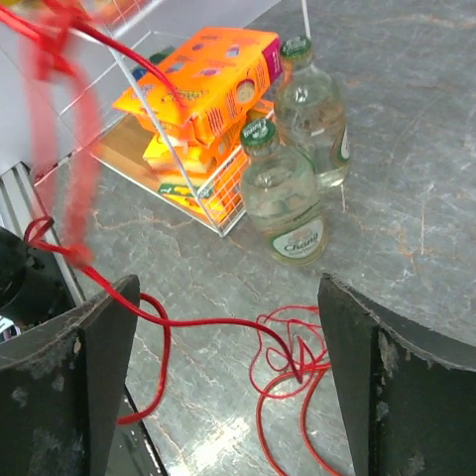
Direction in the image for moving the orange carton seen at (222,69) to the bottle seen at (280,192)? Answer up or down.
down
Are my jaws positioned on the right of the bottle? Answer yes or no.
No
Say the robot moves its gripper 18 cm forward in the direction it's pointing. Would the fingertips end up past where they'd be level with the bottle? Answer yes or no.
Yes
